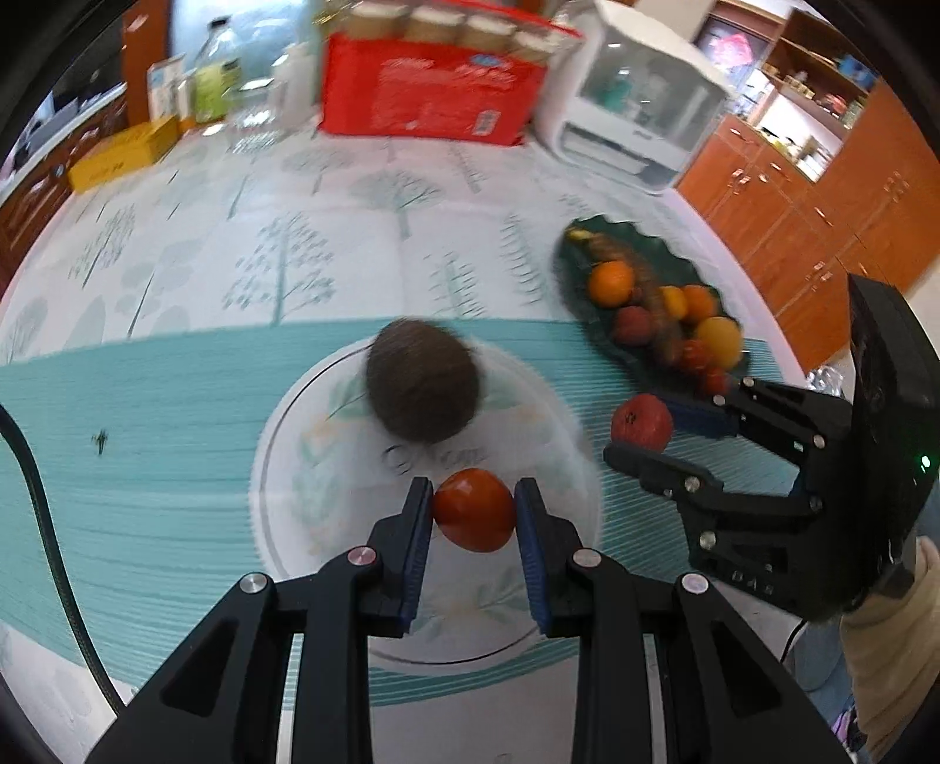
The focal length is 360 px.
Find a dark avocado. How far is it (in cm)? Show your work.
Location: (422, 378)
Opposite edges: (423, 321), (423, 442)
Size in pixels = 442 - 321 = 121 px
Physical size ≈ 5.7 cm
Depth = focal length * physical size / size in pixels = 360 * 5.7 / 121 = 17.0 cm
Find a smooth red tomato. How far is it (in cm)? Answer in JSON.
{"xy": [474, 510], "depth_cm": 10.5}
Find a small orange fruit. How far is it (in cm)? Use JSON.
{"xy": [611, 280], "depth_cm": 26.5}
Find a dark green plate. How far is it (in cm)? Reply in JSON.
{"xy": [573, 266], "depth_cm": 27.6}
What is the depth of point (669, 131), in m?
0.39
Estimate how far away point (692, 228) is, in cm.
49.0
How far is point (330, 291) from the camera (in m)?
0.23
